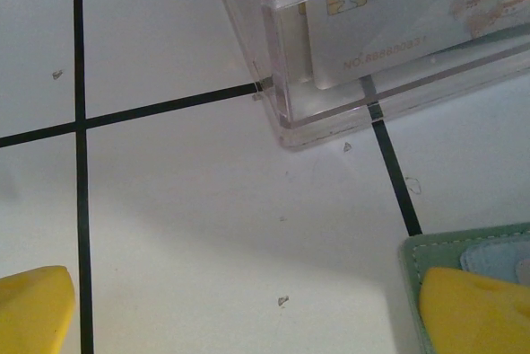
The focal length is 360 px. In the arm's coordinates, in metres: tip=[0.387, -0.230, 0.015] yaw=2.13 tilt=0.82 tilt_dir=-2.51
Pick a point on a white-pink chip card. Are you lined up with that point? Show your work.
White-pink chip card: pixel (387, 37)
Spot straight below the gripper: (248, 285)
Offset right in the picture ≈ 0.040 m
Offset up in the picture ≈ 0.064 m
Picture right, in the arm's axes = (cos(yaw), sin(yaw)) = (cos(2.13), sin(2.13)) = (-0.531, 0.848)
Picture up, in the arm's axes = (-sin(yaw), cos(yaw)) = (-0.848, -0.531)
Move = offset right × picture right + offset up × picture up = 0.040 × (-0.531, 0.848) + 0.064 × (-0.848, -0.531) = (-0.076, 0.000) m
Target = tip + move = (0.387, -0.230) + (-0.076, 0.000) = (0.311, -0.230) m
Length of the move = √((-0.076)² + 0.000²) = 0.076 m
Lined up (within 0.02 m)? 0.076 ≥ 0.02, so no
